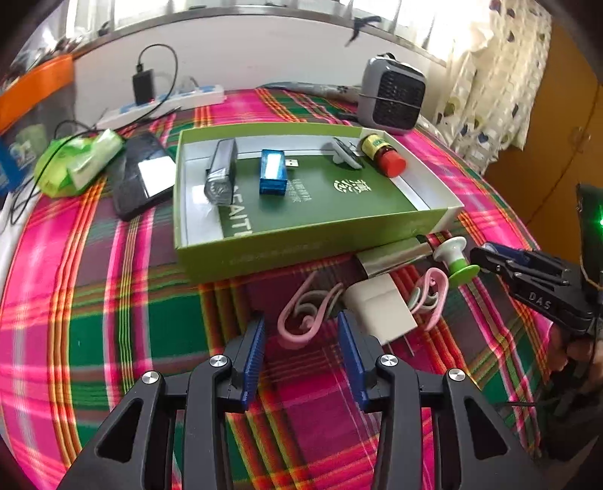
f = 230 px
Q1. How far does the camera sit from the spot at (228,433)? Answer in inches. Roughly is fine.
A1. 4 in.

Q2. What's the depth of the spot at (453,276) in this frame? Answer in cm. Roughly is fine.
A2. About 15 cm.

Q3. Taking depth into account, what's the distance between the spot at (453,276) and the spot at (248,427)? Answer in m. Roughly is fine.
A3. Just about 0.17 m.

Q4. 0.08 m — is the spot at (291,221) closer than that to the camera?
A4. no

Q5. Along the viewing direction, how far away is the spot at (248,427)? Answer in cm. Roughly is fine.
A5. Approximately 9 cm.

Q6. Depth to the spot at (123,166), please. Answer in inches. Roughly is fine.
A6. Looks like 7 in.

